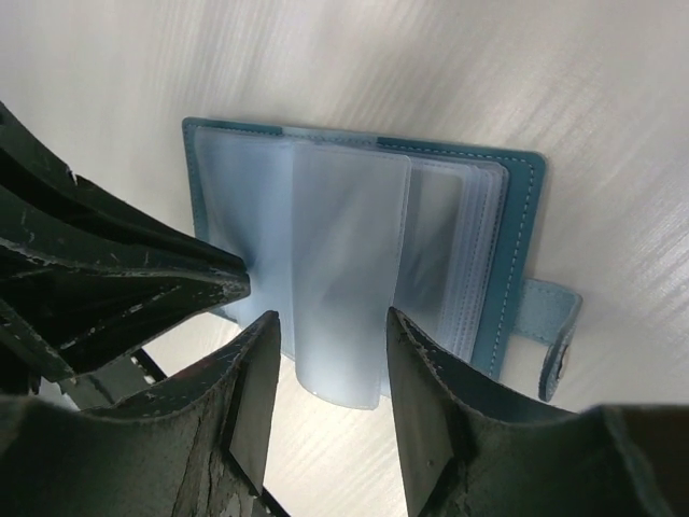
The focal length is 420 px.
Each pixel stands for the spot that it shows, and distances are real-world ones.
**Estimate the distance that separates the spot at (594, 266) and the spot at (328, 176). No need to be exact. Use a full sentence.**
Going straight from the spot at (594, 266) to the spot at (328, 176) covers 9cm.

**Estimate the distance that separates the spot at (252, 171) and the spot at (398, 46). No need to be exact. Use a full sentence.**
Going straight from the spot at (252, 171) to the spot at (398, 46) covers 8cm.

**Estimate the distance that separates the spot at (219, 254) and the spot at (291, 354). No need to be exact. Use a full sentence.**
Going straight from the spot at (219, 254) to the spot at (291, 354) covers 6cm.

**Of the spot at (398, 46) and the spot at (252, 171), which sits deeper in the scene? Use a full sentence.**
When the spot at (398, 46) and the spot at (252, 171) are compared by camera distance, the farther is the spot at (252, 171).

